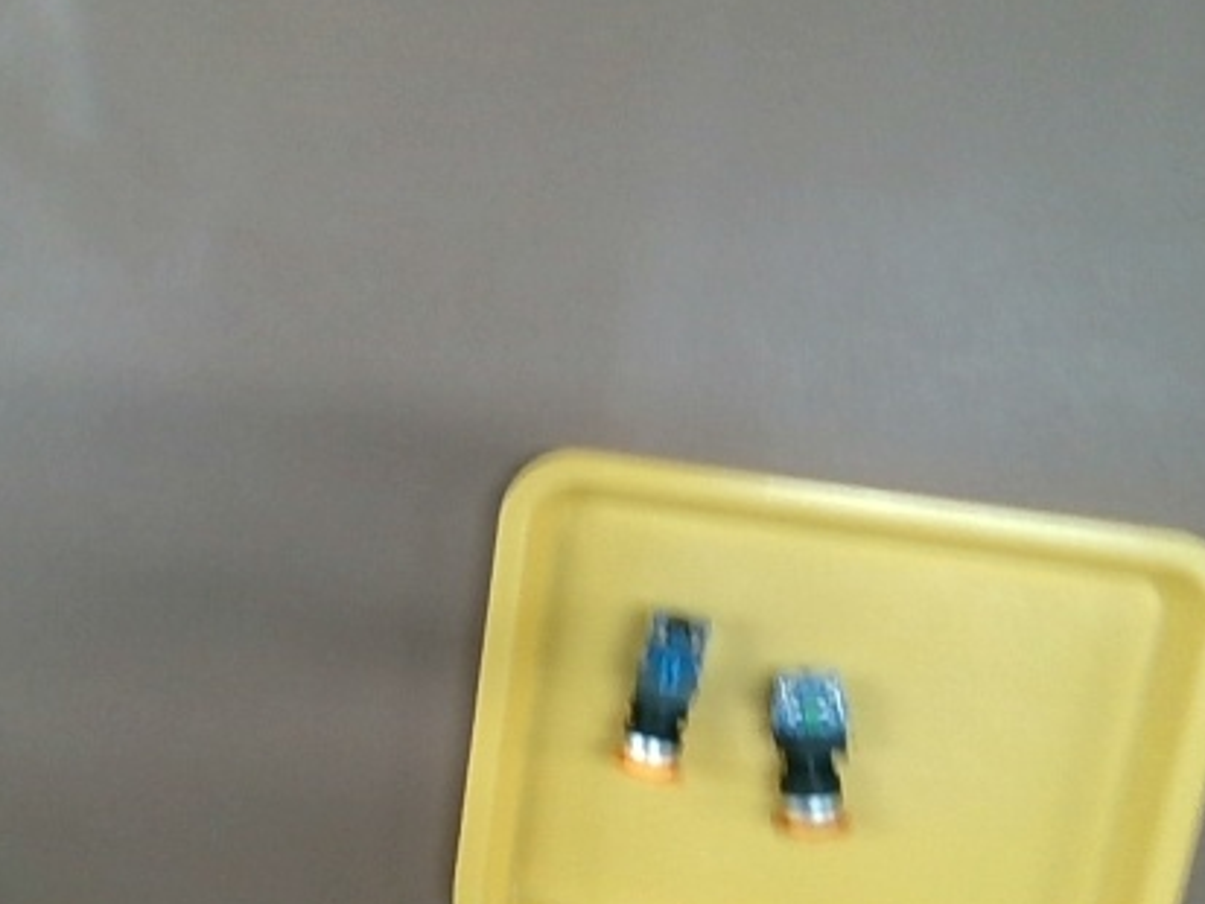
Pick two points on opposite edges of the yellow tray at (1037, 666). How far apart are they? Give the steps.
Physical size: about 33.7 cm
Opposite edges: (475, 718), (1201, 818)
Size in the image = sqrt((1201 - 475)^2 + (818 - 718)^2) = 733 px
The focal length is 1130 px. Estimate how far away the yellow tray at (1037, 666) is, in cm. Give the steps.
Depth = focal length * physical size / size in the image = 1130 * 33.7 / 733 = 52.0 cm
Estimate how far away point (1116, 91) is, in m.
0.483
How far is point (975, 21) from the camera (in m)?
0.488
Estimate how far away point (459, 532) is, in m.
0.568
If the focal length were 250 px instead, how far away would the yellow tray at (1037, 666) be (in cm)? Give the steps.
Depth = focal length * physical size / size in the image = 250 * 33.7 / 733 = 11.5 cm
